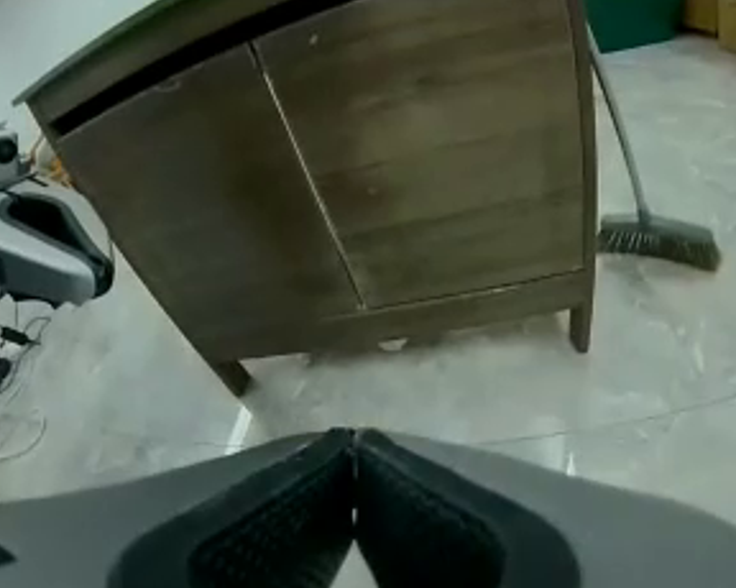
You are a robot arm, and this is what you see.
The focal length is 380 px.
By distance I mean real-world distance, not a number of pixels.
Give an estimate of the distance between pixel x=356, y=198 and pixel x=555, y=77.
around 29.9 cm
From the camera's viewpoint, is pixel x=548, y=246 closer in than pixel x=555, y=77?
no
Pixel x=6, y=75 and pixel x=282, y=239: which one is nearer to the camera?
pixel x=282, y=239
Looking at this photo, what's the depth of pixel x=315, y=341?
around 72.8 cm
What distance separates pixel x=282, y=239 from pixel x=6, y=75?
around 513.0 cm
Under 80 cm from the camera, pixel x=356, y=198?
yes
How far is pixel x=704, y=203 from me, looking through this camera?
around 86.3 cm
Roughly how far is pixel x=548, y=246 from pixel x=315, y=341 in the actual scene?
around 43.7 cm
